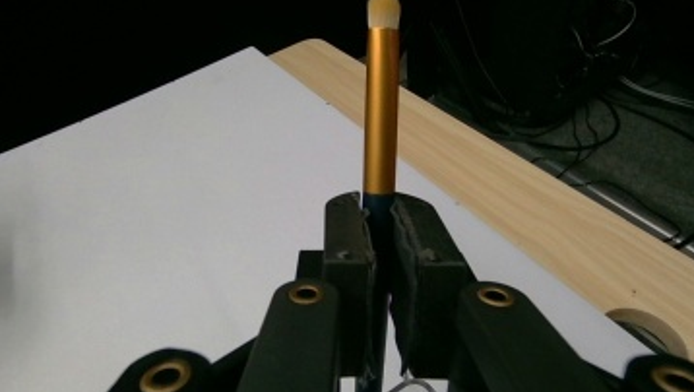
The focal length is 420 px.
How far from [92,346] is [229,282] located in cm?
10.7

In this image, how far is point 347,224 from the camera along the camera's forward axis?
89 mm

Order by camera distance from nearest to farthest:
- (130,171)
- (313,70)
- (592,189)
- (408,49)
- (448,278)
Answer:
1. (448,278)
2. (130,171)
3. (313,70)
4. (592,189)
5. (408,49)

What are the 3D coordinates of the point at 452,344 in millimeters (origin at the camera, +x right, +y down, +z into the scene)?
(19, 27, 76)

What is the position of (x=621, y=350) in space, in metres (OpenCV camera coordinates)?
(0.163, 0.092, 0.255)

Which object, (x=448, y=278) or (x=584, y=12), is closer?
(x=448, y=278)

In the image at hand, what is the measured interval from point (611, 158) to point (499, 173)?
1.16 metres

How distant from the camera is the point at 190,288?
322 millimetres

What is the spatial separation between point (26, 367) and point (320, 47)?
1.651 ft

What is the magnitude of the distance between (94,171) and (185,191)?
0.408 feet

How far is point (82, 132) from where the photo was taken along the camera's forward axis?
0.50 metres

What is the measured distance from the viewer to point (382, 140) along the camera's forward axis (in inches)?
3.66

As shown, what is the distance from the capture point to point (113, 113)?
521 millimetres

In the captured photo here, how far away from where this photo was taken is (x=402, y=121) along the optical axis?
0.47 metres

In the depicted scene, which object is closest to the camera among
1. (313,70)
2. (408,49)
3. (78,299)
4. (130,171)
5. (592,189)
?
(78,299)

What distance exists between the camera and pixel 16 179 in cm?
45.1

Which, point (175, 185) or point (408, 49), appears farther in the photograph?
point (408, 49)

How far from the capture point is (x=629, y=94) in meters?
1.53

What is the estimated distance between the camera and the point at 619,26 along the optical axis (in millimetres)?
1383

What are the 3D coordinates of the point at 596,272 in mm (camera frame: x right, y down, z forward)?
(183, 56, 315)

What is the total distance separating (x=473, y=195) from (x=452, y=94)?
4.112 ft

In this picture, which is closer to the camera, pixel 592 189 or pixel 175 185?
pixel 175 185

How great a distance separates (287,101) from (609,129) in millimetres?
1335
